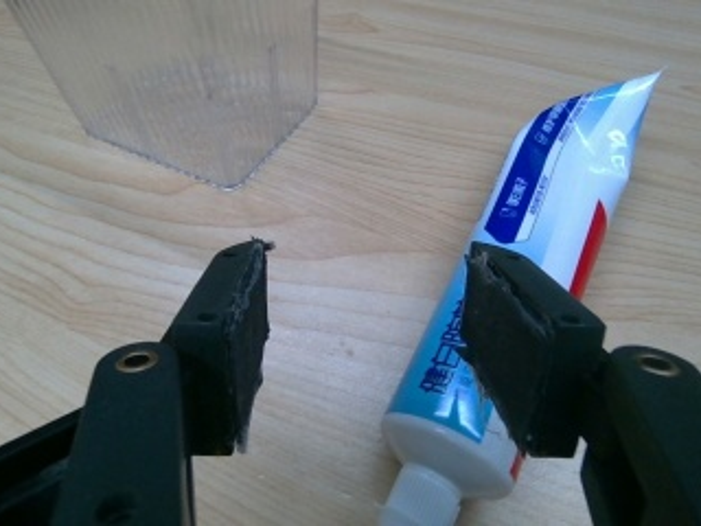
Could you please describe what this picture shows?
A black two-fingered gripper is positioned over a light wooden surface, with a blue, white and red tube by its right finger and a clear ribbed plastic container further back.

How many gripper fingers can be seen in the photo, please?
Two gripper fingers.

Which of the spot at pixel <406, 172> and the toothpaste tube at <561, 196> is at the front, depth-wise?
the toothpaste tube at <561, 196>

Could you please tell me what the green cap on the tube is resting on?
The tube's cap is actually white rather than green, and it is over the wooden surface.

